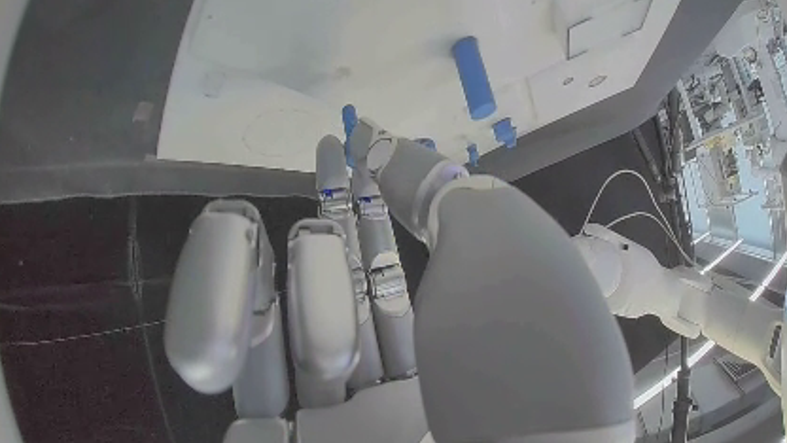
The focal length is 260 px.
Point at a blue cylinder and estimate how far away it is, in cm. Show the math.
Location: (466, 55)
Edges: (462, 38), (485, 118)
Span in the image = √((485 - 462)² + (118 - 38)²) = 83 px
Real span ≈ 4.3 cm
Depth = focal length × real span / span in the image = 260 × 4.3 / 83 = 13.5 cm
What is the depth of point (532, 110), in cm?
28.4
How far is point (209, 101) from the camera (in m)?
0.12
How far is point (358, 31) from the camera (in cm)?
12.2
